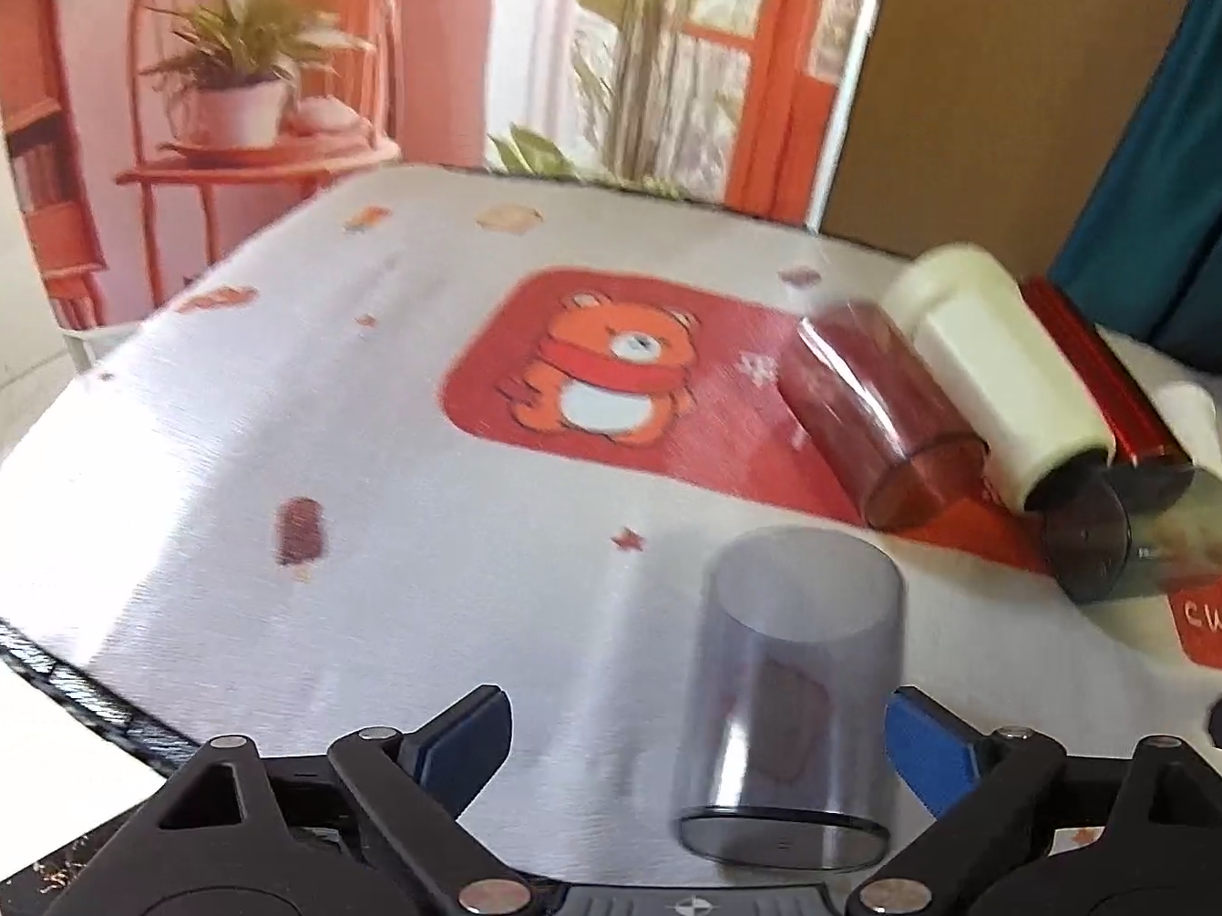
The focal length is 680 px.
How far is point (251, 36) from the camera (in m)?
0.490
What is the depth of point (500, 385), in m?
0.328
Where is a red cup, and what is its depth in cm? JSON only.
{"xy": [854, 384], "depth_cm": 28.5}
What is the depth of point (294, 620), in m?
0.224
